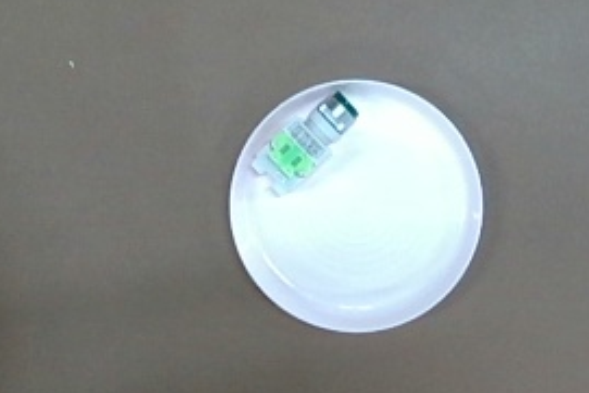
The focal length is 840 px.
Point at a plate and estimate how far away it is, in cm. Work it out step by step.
Location: (364, 248)
Edges: (231, 206), (481, 206)
Apparent span = 481 − 231 = 250 px
Real span ≈ 18.4 cm
Depth = focal length × real span ÷ apparent span = 840 × 18.4 ÷ 250 = 61.8 cm
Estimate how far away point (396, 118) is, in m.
0.619
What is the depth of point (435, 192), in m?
0.624
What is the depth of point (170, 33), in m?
0.620
